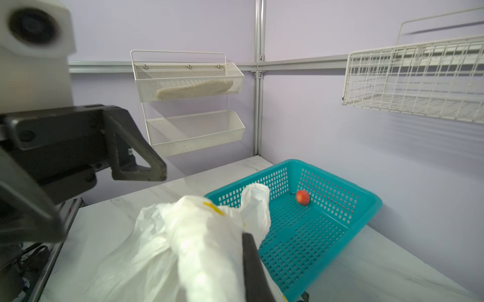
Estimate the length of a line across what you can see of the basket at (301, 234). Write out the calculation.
True size ≈ 27.2 cm
Opposite edges: (268, 167), (338, 255)
Size in pixels = √((338 − 268)² + (255 − 167)²) = 112 px
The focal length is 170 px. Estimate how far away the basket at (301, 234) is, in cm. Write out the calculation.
Distance from the camera = focal length × true size / size in pixels = 170 × 27.2 / 112 = 41.3 cm
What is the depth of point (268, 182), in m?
0.518
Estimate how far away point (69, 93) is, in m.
0.142
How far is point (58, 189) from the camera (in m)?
0.137
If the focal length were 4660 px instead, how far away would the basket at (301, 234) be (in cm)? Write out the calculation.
Distance from the camera = focal length × true size / size in pixels = 4660 × 27.2 / 112 = 1131.7 cm
